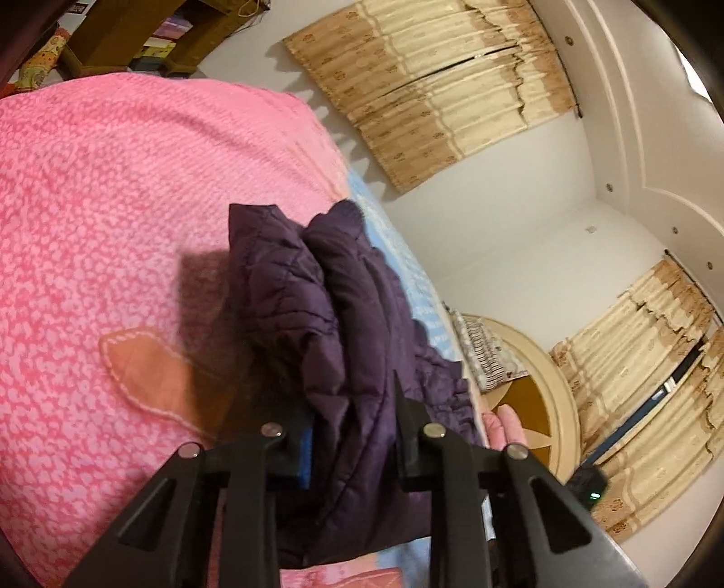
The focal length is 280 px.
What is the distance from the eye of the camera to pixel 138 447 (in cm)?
8.6

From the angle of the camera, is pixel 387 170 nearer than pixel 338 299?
No

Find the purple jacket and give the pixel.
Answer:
[326, 308]

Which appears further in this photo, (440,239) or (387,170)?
(440,239)

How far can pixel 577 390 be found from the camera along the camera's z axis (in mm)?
1172

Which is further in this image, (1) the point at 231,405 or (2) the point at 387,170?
(2) the point at 387,170

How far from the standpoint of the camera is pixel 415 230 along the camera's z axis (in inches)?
82.99

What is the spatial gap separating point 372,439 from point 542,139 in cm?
249.5

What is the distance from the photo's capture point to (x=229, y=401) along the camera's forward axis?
0.475 feet

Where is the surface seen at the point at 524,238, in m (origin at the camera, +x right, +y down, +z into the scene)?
(1.567, -0.634, 2.104)

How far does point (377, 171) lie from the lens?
179.5cm

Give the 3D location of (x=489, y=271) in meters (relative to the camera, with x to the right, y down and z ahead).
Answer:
(1.170, -0.314, 2.139)

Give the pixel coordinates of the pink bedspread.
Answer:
[113,204]

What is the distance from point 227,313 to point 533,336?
1915 mm

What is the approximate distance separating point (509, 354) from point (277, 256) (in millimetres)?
1755

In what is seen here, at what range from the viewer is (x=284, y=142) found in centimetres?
38.6

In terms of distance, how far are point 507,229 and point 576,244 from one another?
65.9 centimetres

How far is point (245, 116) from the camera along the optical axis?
28.3cm

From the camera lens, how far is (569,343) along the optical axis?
1.354 meters
